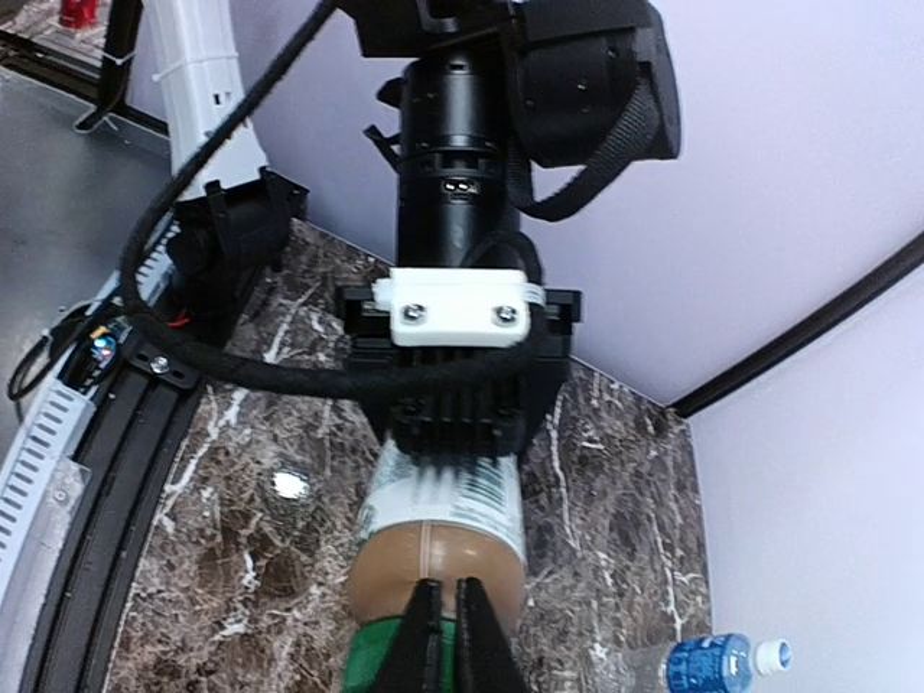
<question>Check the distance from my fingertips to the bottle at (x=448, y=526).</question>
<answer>20 millimeters</answer>
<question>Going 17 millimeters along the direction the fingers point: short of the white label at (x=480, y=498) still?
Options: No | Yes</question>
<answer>Yes</answer>
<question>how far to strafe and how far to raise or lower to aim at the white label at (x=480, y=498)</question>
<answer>Right: 8 millimeters, up: 0 millimeters</answer>
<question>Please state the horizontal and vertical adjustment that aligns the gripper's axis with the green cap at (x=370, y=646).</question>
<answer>Left: 17 millimeters, down: 11 millimeters</answer>
